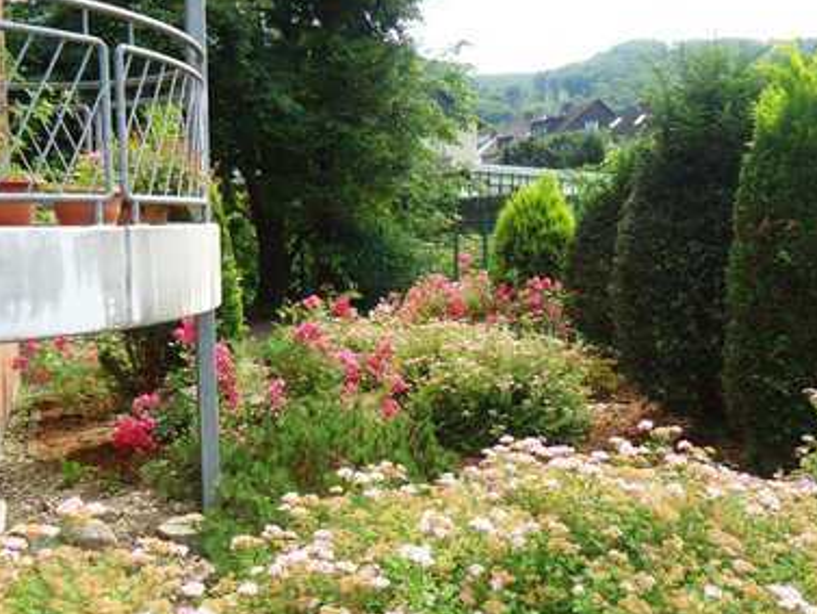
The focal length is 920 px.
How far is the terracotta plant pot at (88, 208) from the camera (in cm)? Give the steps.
Edge pixels: (54, 216), (121, 207)
Actual size ≈ 28.8 cm
Size in pixels = sqrt((121 - 54)^2 + (216 - 207)^2) = 68 px
Distance from the camera = focal length * actual size / size in pixels = 920 * 28.8 / 68 = 389.6 cm
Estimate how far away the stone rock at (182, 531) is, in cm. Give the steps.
Edge pixels: (156, 528), (202, 528)
Actual size ≈ 24.3 cm
Size in pixels = 202 - 156 = 46 px
Distance from the camera = focal length * actual size / size in pixels = 920 * 24.3 / 46 = 486.0 cm
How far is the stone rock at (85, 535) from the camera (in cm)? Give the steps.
Edge pixels: (62, 535), (114, 532)
Actual size ≈ 26.4 cm
Size in pixels = sqrt((114 - 62)^2 + (535 - 532)^2) = 52 px
Distance from the camera = focal length * actual size / size in pixels = 920 * 26.4 / 52 = 467.1 cm
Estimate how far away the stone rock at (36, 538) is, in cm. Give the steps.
Edge pixels: (6, 533), (60, 532)
Actual size ≈ 17.3 cm
Size in pixels = sqrt((60 - 6)^2 + (533 - 532)^2) = 54 px
Distance from the camera = focal length * actual size / size in pixels = 920 * 17.3 / 54 = 294.7 cm
